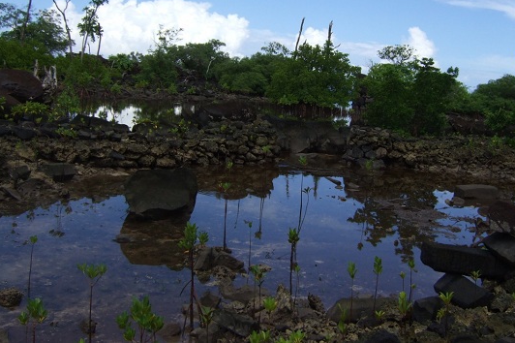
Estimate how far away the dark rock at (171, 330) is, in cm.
630.5
